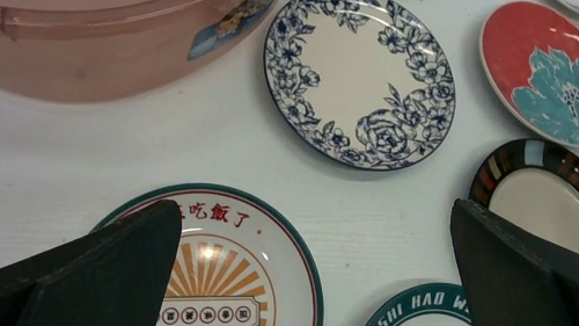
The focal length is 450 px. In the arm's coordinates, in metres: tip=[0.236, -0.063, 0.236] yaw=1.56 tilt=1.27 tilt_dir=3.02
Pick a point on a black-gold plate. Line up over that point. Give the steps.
Black-gold plate: pixel (515, 156)
Where the gripper would land: (227, 283)
Error right in the image ≈ 0.302 m
Error up in the image ≈ 0.142 m
Image right, in the arm's axes = (cos(yaw), sin(yaw)) = (cos(1.56), sin(1.56)) = (0.011, 1.000)
Image up, in the arm's axes = (-sin(yaw), cos(yaw)) = (-1.000, 0.011)
Move = error right · image right + error up · image up = 0.302 · (0.011, 1.000) + 0.142 · (-1.000, 0.011) = (-0.139, 0.304) m
New position = tip + move = (0.236, -0.063) + (-0.139, 0.304) = (0.097, 0.241) m
Length of the move = √((-0.139)² + 0.304²) = 0.334 m
Lined up to begin with (within 0.02 m)? 0.334 ≥ 0.02, so no
